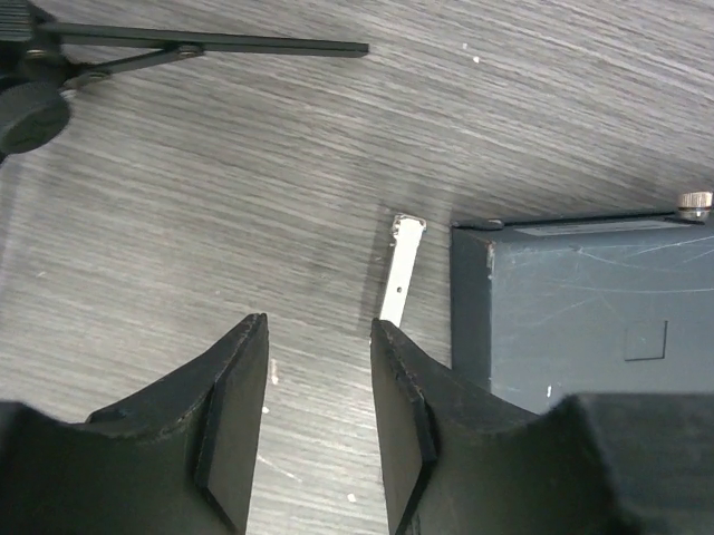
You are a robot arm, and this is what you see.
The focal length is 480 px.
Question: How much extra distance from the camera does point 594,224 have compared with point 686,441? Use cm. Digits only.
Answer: 14.3

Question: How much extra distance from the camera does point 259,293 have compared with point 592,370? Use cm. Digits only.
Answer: 3.2

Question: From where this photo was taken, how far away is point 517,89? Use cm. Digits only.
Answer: 18.5

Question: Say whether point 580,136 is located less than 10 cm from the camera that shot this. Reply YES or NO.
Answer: NO

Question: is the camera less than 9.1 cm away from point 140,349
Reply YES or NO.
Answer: NO

